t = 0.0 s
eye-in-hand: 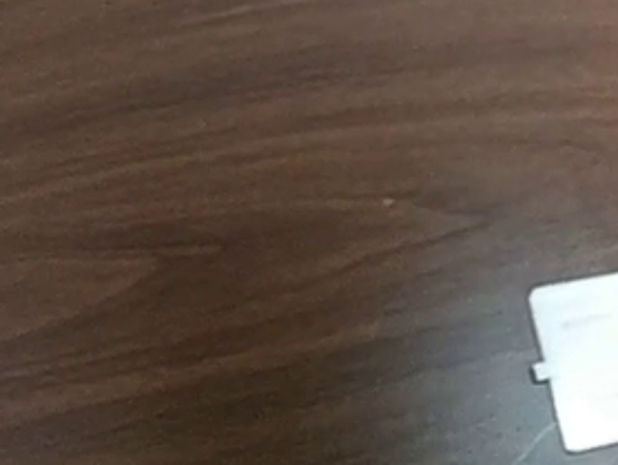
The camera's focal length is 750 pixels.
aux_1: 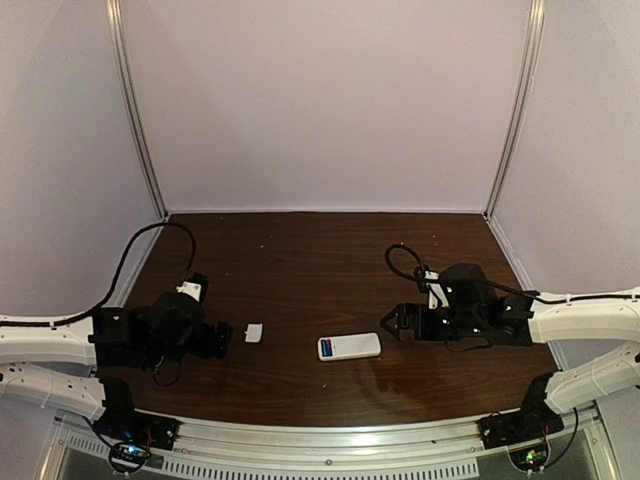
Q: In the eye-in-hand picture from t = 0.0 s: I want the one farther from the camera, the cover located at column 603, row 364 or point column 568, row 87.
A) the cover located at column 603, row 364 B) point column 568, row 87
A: B
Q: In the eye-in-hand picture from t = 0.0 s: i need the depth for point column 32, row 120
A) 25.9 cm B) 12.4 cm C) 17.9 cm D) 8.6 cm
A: A
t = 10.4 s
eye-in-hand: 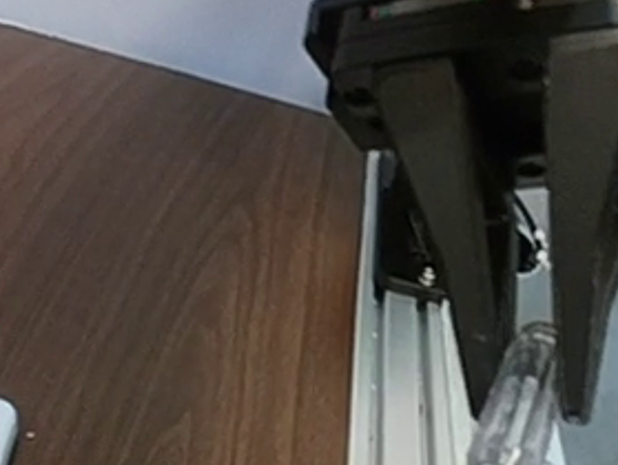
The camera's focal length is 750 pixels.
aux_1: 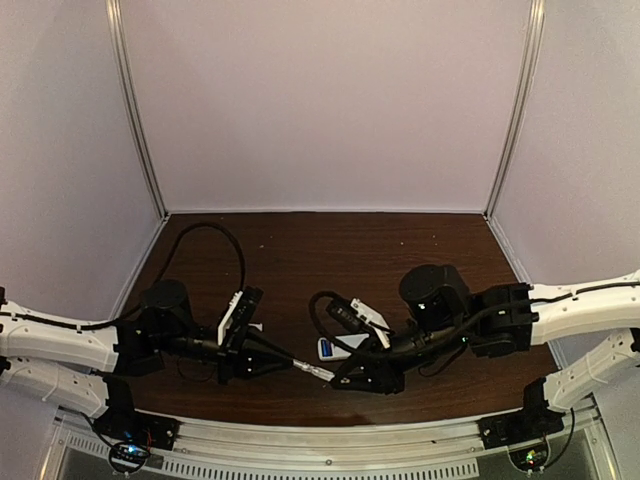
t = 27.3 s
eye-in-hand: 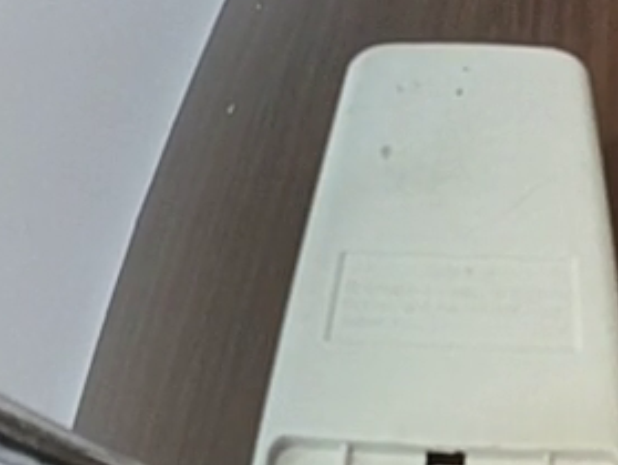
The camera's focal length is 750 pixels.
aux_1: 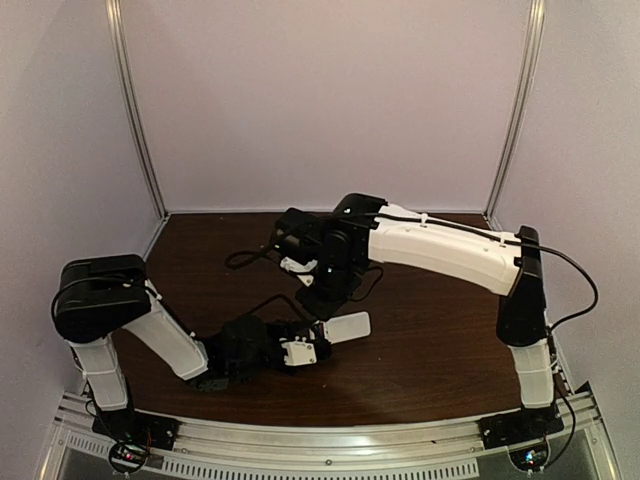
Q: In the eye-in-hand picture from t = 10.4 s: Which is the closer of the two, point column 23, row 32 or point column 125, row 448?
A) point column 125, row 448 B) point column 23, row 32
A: A
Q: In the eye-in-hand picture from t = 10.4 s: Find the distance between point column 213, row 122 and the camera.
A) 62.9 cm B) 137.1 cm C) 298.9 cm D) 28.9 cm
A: A
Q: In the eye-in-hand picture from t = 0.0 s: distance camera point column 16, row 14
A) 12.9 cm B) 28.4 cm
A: B
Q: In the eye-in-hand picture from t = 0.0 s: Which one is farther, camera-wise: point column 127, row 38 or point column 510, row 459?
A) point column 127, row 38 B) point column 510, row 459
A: A
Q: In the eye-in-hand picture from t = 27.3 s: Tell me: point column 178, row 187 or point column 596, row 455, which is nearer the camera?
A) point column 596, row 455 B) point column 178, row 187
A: A
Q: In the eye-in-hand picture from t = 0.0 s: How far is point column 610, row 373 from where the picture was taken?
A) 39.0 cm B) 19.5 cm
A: B
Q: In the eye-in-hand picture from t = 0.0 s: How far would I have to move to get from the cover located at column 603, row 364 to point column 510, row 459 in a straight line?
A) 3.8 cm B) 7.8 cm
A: A
